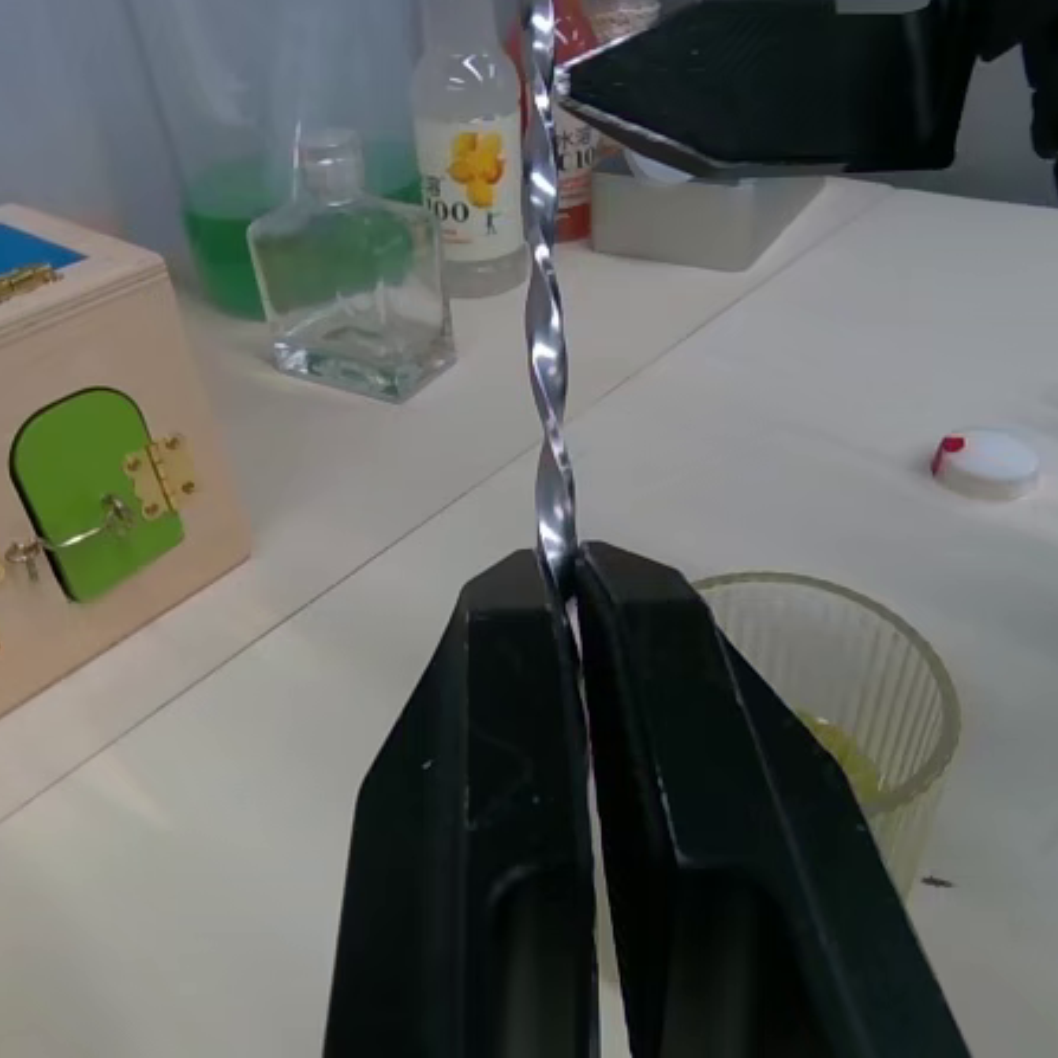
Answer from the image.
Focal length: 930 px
The cap at 990,465 — how wide is it in reality (cm)? Spell it out.
Answer: four centimetres
What's the distance from my viewpoint to the cap at 990,465 (cm)? Spell it out.
Answer: thirty-seven centimetres
